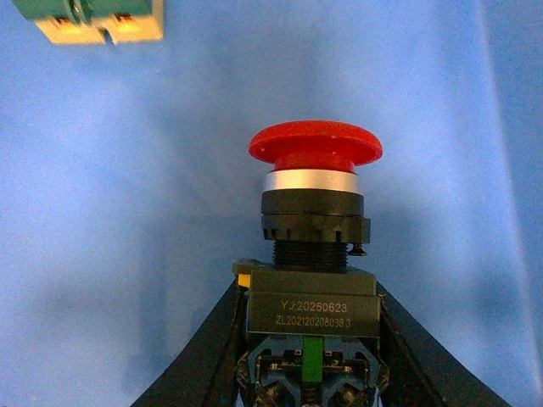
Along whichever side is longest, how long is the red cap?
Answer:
Approximately 0.035 m
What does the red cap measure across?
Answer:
Approximately 0.012 m
